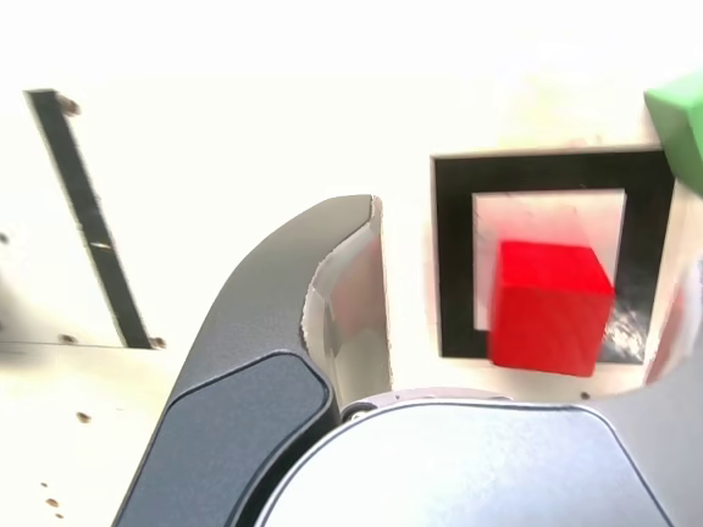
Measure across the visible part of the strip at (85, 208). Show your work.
Physical size ≈ 14.7 cm
Edge pixels: (40, 90), (139, 346)
Apparent size = √((139 − 40)² + (346 − 90)²) = 274 px
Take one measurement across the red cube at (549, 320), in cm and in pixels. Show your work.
Physical size ≈ 5.5 cm
Edge pixels: (544, 371), (559, 242)
Apparent size = √((559 − 544)² + (371 − 242)²) = 130 px
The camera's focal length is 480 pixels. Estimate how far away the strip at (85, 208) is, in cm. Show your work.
Distance = focal length × physical size / apparent size = 480 × 14.7 / 274 = 25.8 cm
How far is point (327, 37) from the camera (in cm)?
19.0
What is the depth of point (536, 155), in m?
0.20
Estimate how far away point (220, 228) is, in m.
0.24
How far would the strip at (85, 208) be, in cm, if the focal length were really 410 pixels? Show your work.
Distance = focal length × physical size / apparent size = 410 × 14.7 / 274 = 22.0 cm
